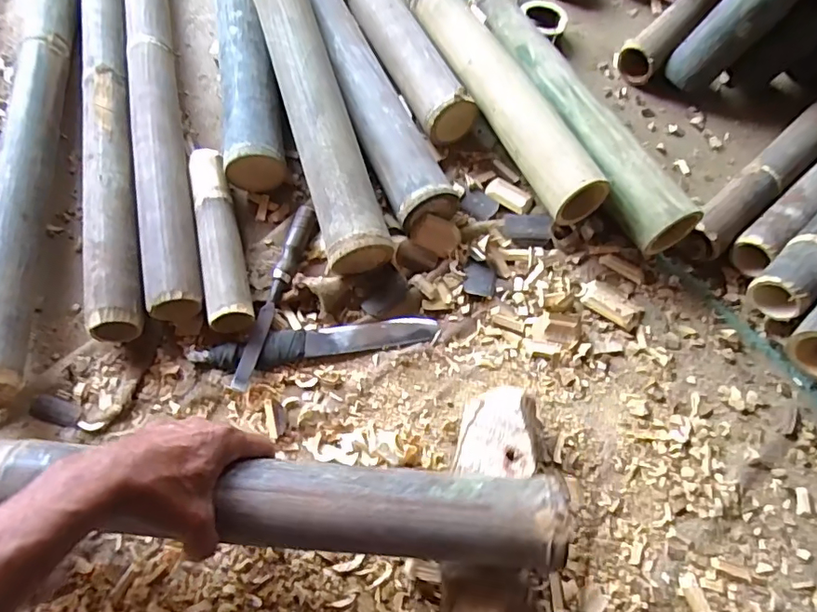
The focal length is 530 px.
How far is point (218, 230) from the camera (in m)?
0.62
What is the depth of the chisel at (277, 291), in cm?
62.3
